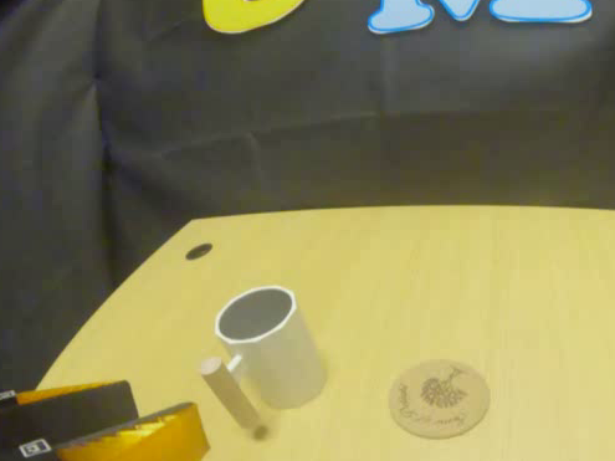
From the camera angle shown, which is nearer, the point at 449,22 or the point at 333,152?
the point at 449,22

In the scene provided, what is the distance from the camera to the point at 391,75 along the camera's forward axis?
63.2 cm

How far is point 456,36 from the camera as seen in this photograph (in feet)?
1.78

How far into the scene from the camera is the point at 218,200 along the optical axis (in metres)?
0.95

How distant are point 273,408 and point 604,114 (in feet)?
2.08

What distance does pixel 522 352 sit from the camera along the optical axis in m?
0.34

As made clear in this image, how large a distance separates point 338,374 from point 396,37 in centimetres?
58.3

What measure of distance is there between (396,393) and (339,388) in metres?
0.06

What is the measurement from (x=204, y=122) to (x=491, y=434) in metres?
0.86

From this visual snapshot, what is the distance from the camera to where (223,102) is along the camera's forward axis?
820mm

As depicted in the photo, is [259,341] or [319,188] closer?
[259,341]

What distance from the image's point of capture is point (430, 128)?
640mm

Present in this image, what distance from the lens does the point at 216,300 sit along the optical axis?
1.942ft

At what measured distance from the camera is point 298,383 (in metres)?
0.35

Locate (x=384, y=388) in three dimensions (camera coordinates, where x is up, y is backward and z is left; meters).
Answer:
(-0.172, -0.354, -0.068)

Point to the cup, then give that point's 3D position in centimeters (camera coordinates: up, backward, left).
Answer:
[272, 347], at (-10.6, -32.5, 3.3)

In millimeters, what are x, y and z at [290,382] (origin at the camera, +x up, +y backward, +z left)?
(-152, -346, 24)

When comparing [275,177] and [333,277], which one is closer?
[333,277]
